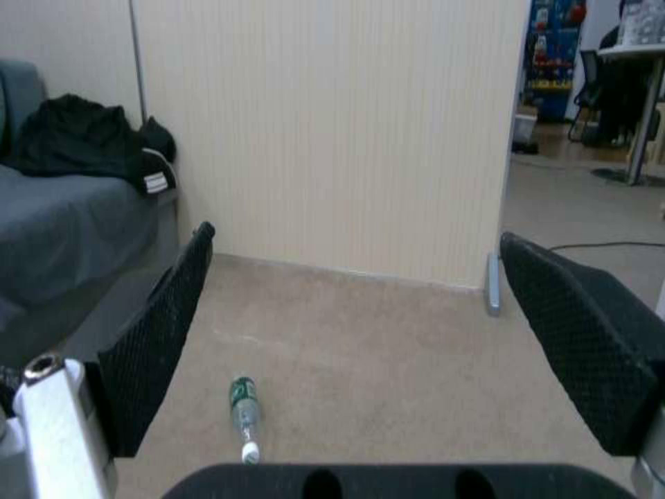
true distance the spot at pixel <310, 317> to the spot at pixel <540, 154> (millimetres):
3437
dist the spot at pixel <436, 285> to the spot at pixel <631, 204> (millimetres):
1736
the bottle at pixel <245, 414> vs the spot at pixel <402, 249> farther:
spot at pixel <402, 249>
